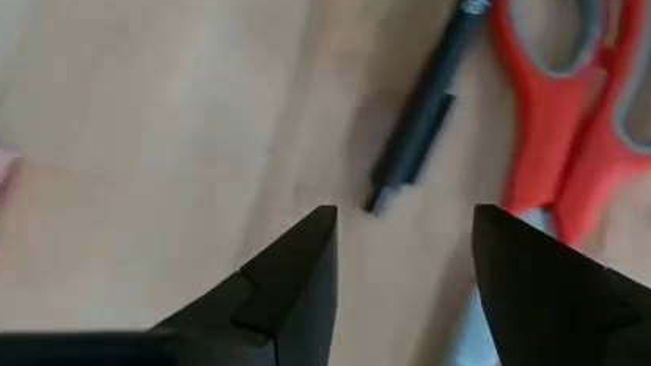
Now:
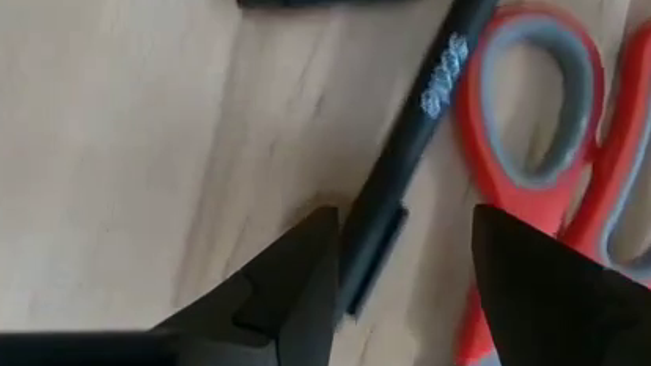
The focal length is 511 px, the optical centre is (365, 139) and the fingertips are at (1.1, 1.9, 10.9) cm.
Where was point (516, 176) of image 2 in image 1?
[543, 67]
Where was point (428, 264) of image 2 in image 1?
[476, 139]
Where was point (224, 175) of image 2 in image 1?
[305, 80]
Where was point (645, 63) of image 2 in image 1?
out of view
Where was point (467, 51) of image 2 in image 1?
out of view
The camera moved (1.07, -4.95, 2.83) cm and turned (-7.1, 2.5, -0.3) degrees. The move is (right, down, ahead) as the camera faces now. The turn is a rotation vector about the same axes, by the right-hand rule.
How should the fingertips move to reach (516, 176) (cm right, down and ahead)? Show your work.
Same point in image 1: (543, 67)
Lens distortion: small
Corrected for the turn = (543, 67) rotated by (7.1, -2.5, 0.3) degrees = (523, 3)
Shift in y = 3 - 176 = -173 px
Pixels from centre = 3 - 139 = -136 px
Depth = (focal length × move down - pixels from centre × move ahead) / shift = (511 × (-4.95) - (-136) × 2.83) / (-173) = (-2529.45 - (-384.88)) / (-173) = -2144.57 / (-173) = 12.4 cm
Right of the camera = (x - centre x) × depth / focal length = (516 - 365) × 12.4 / 511 = 3.7 cm
Down from the camera = (y - centre y) × depth / focal length = (176 - 139) × 12.4 / 511 = 0.9 cm
From the fingertips = (right, down, depth) - fingertips = (3.7, 0.9, 12.4) - (1.1, 1.9, 10.9) = (2.6, -1.0, 1.5) cm
Is that point where the fingertips would close? no
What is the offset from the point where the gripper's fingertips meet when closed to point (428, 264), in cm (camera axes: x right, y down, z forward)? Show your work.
Same point in image 1: (476, 139)
Lens distortion: small
Corrected for the turn = (476, 139) rotated by (7.1, -2.5, 0.3) degrees = (454, 76)
Shift in y = 76 - 264 = -188 px
Pixels from centre = 76 - 139 = -63 px
Depth = (focal length × move down - pixels from centre × move ahead) / shift = (511 × (-4.95) - (-63) × 2.83) / (-188) = (-2529.45 - (-178.29)) / (-188) = -2351.16 / (-188) = 12.5 cm
Right of the camera = (x - centre x) × depth / focal length = (428 - 365) × 12.5 / 511 = 1.5 cm
Down from the camera = (y - centre y) × depth / focal length = (264 - 139) × 12.5 / 511 = 3.1 cm
From the fingertips = (right, down, depth) - fingertips = (1.5, 3.1, 12.5) - (1.1, 1.9, 10.9) = (0.4, 1.2, 1.6) cm
Is that point where the fingertips would close? maybe
